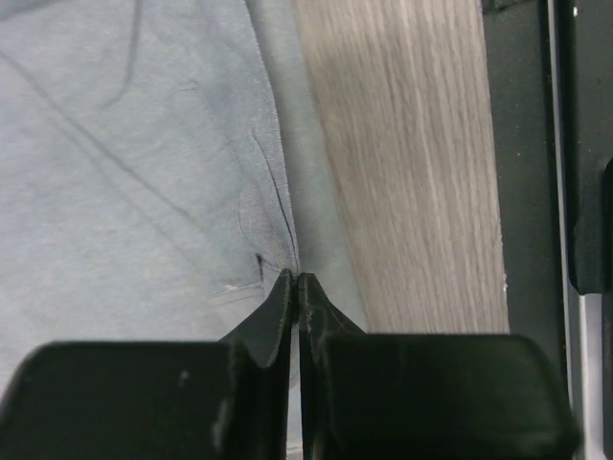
[request] Tell me the distance from the viewpoint to pixel column 272, row 441. In cm, please. Return JSON.
[reply] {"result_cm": 6.3}
[request] Which is closer to where the photo was taken from, pixel column 10, row 231 or pixel column 280, row 237? Return JSON.
[reply] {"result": "pixel column 280, row 237"}
[request] At what distance from the camera does pixel column 447, row 343 appear? In cm, please. Return JSON.
[reply] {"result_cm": 3.5}
